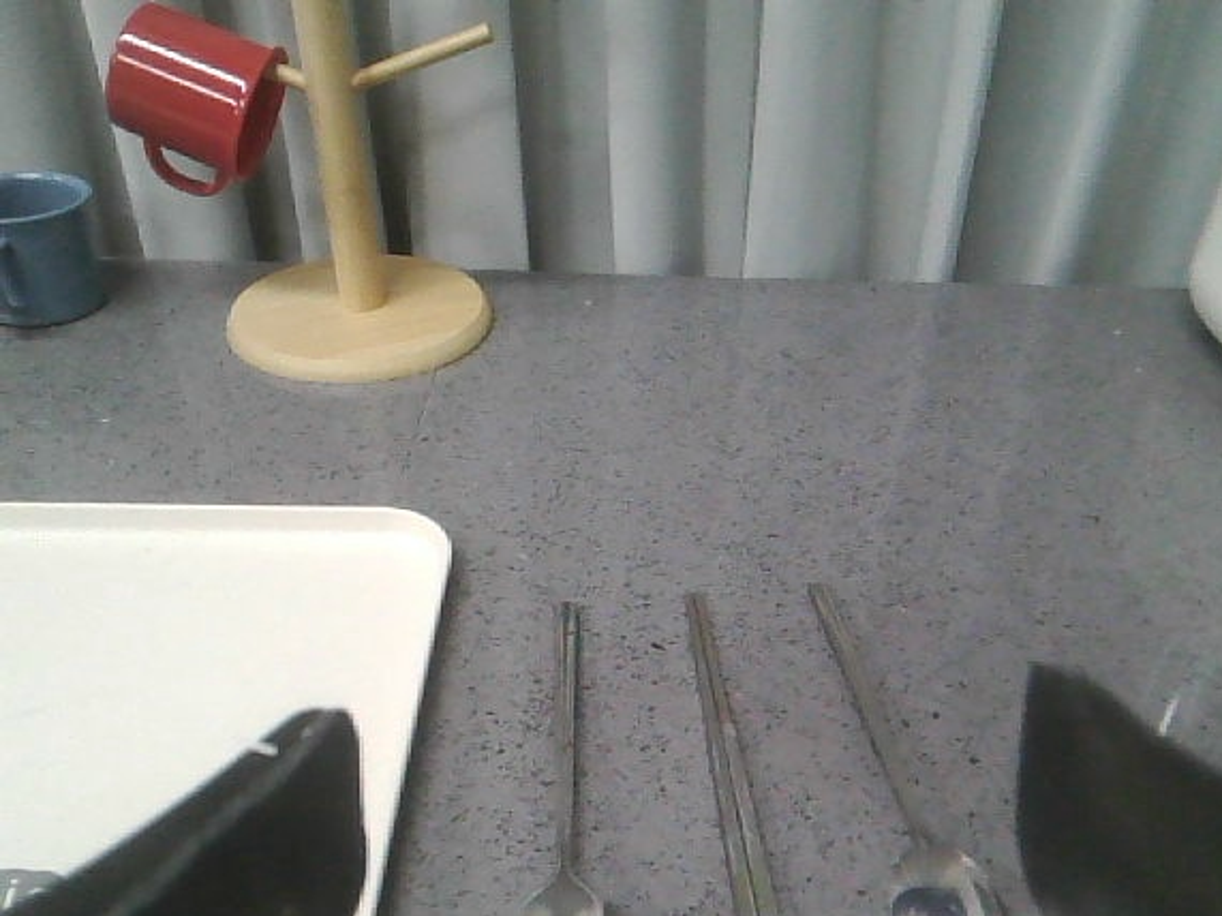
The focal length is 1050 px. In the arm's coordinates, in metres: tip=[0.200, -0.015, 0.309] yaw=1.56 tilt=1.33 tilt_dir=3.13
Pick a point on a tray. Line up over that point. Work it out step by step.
Tray: at (167, 632)
Spot straight below the gripper: below the image
Offset right in the image ≈ -0.201 m
Offset up in the image ≈ 0.228 m
Image right, in the arm's axes = (cos(yaw), sin(yaw)) = (cos(1.56), sin(1.56)) = (0.011, 1.000)
Image up, in the arm's axes = (-sin(yaw), cos(yaw)) = (-1.000, 0.011)
Move = offset right * image right + offset up * image up = -0.201 * (0.011, 1.000) + 0.228 * (-1.000, 0.011) = (-0.230, -0.198) m
Target = tip + move = (0.200, -0.015) + (-0.230, -0.198) = (-0.030, -0.213) m
Length of the move = sqrt((-0.230)^2 + (-0.198)^2) = 0.303 m
Lined up before the move (within 0.02 m)? 0.303 >= 0.02, so no
